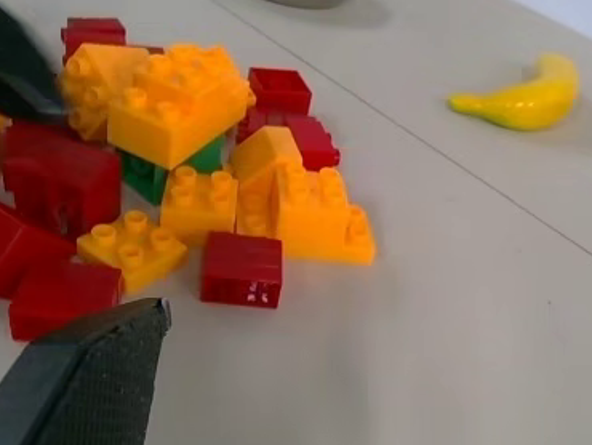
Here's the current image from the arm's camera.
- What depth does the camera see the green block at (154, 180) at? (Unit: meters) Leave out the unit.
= 0.289
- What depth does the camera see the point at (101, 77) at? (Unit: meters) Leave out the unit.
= 0.287
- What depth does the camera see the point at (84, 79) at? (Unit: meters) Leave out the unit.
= 0.290
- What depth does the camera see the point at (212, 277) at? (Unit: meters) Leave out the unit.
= 0.245
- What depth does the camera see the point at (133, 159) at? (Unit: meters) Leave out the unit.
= 0.292
